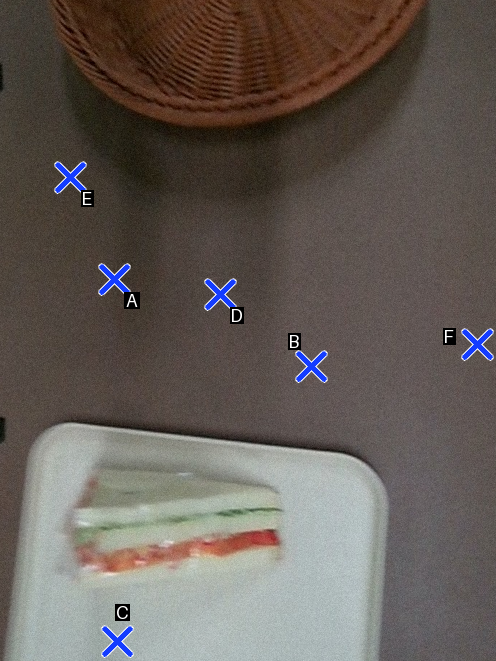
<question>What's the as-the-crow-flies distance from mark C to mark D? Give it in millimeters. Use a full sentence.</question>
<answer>The straight-line distance between mark C and mark D is 269mm.</answer>
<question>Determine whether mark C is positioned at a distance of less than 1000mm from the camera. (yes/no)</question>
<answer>yes</answer>
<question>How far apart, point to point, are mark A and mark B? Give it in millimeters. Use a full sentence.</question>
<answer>The actual distance between mark A and mark B is close to 170mm.</answer>
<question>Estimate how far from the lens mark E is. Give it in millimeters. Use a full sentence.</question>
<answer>The z-distance from the camera to mark E is 464mm.</answer>
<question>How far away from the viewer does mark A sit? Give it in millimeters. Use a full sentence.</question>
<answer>Mark A lies at roughly 446mm from the camera.</answer>
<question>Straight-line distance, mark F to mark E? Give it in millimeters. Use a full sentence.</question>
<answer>Measured point to point, mark F and mark E are 345mm apart.</answer>
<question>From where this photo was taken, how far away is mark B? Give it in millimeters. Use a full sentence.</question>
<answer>The estimated depth of mark B from the camera is 412mm.</answer>
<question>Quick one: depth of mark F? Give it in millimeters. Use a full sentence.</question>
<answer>The distance between the lens and mark F is 395mm.</answer>
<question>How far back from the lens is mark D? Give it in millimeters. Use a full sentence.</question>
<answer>In this image, the depth of mark D is roughly 430mm.</answer>
